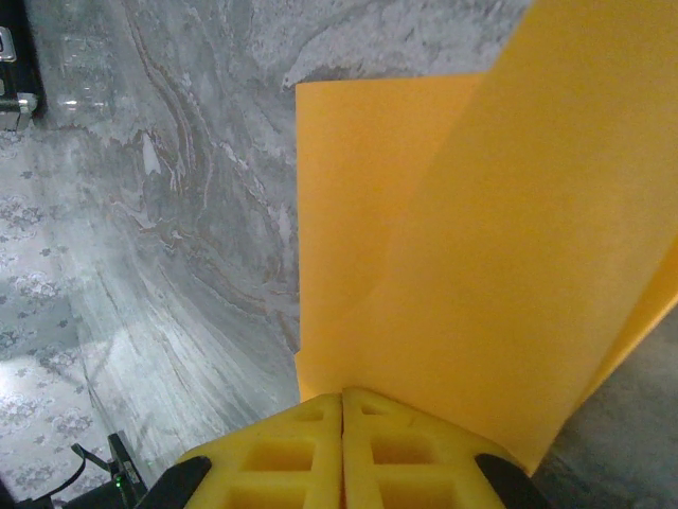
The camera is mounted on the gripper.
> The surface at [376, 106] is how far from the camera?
72 millimetres
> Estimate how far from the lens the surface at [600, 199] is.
49 millimetres
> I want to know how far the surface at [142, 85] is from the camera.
166 millimetres
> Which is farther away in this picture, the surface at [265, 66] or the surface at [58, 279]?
the surface at [58, 279]
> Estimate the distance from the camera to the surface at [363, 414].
80 millimetres
